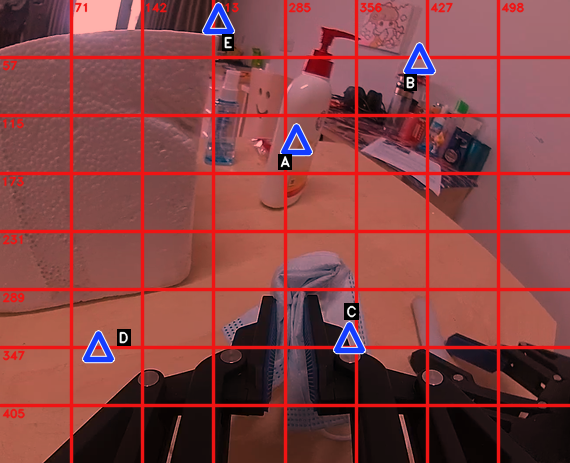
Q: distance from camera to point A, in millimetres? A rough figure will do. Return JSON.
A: {"estimate_mm": 249}
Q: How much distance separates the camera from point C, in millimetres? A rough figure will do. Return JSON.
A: {"estimate_mm": 128}
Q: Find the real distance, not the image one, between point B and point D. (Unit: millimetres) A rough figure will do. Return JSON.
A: {"estimate_mm": 1379}
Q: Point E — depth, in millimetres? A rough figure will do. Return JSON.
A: {"estimate_mm": 2523}
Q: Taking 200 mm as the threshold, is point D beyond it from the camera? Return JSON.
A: {"estimate": false}
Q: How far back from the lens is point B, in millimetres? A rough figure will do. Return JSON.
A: {"estimate_mm": 928}
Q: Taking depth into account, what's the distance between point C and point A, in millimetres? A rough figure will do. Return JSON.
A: {"estimate_mm": 188}
